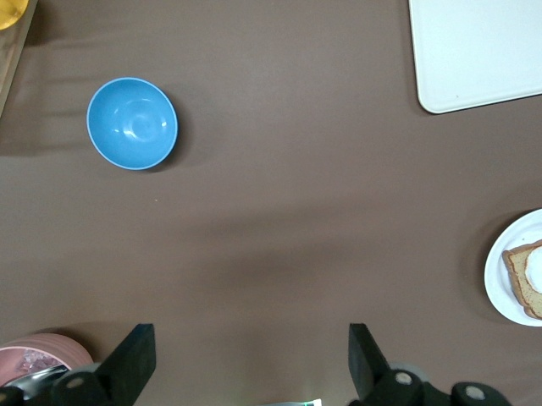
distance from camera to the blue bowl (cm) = 53.0
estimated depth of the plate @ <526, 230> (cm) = 57.3
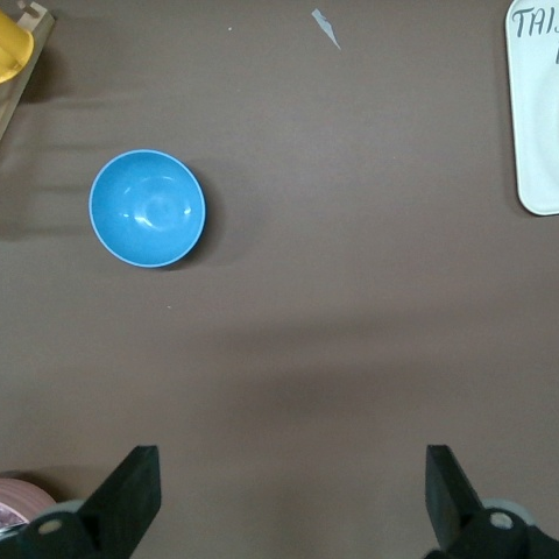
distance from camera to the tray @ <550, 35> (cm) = 54.9
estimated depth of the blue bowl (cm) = 56.1
